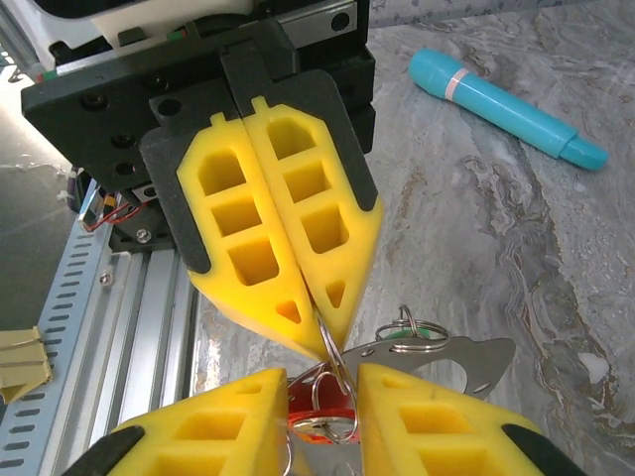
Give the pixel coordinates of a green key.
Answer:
[426, 334]

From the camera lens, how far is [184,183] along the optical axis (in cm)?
9.3

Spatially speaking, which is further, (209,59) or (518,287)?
(518,287)

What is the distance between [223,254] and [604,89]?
1.782 ft

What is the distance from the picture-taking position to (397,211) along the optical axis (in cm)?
37.1

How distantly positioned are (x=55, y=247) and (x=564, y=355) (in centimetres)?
45.5

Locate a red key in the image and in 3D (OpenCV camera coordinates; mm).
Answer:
(320,420), at (1, 50, 106)

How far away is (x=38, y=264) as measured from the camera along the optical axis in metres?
0.366

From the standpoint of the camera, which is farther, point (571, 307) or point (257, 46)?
point (571, 307)

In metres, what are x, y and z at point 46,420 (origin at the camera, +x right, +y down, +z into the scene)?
(-0.199, 0.133, 0.280)

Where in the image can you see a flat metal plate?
(471,356)

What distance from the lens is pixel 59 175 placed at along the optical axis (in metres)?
0.437

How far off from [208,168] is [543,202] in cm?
35.9

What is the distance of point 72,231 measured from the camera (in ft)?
1.271

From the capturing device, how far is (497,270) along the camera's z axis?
32.5 cm

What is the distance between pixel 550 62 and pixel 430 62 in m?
0.180

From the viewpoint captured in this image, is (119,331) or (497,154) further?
(497,154)

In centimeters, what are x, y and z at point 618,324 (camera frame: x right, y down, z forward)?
(22.6, 6.5, 28.9)

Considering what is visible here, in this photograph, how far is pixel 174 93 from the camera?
10.5 centimetres

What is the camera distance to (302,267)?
0.094m
